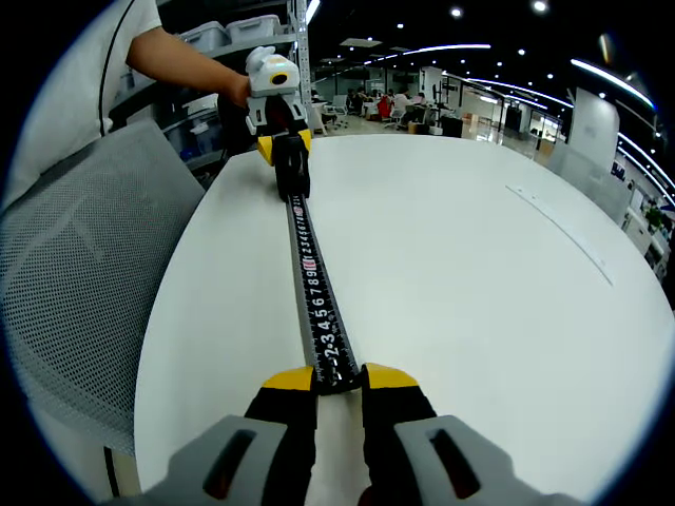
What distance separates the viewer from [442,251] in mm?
205

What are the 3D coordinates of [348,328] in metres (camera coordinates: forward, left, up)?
(0.150, -0.005, -0.047)

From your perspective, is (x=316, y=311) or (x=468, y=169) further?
(x=468, y=169)

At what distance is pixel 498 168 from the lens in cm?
43.6

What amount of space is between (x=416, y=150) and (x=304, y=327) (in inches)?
20.26

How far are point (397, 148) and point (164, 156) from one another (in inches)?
20.12

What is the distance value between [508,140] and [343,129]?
161.41 inches

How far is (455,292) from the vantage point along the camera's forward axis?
0.167 m

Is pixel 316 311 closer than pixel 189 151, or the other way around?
pixel 316 311

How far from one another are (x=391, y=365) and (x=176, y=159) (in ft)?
1.463

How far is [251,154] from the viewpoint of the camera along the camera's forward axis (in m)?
0.536

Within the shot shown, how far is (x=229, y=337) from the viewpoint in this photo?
0.144 meters

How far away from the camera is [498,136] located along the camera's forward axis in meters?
3.812

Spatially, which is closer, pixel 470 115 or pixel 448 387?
pixel 448 387

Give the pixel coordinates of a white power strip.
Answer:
[559,231]

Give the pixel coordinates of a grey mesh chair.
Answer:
[79, 286]

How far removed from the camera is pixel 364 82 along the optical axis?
14.952 ft

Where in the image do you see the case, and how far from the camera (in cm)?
(292, 168), 26.5 cm

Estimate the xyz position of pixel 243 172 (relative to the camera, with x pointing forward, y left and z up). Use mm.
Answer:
(419, 211, 189)

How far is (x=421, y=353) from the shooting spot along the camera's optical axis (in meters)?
0.132
